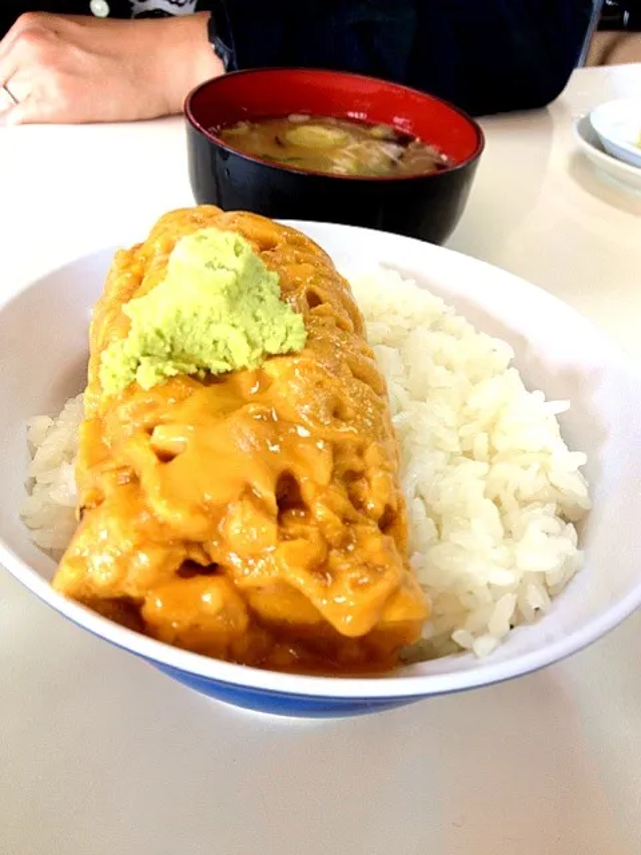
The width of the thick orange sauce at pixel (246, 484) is 0.07 m.
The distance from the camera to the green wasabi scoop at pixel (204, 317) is 0.30 m.
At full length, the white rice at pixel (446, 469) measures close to 0.16 m.
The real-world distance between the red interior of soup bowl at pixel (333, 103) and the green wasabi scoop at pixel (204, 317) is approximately 0.19 m.
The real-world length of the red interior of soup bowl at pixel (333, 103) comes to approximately 0.11 m.
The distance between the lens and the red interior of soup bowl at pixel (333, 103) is 0.47 m.
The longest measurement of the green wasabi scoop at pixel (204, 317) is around 0.05 m.
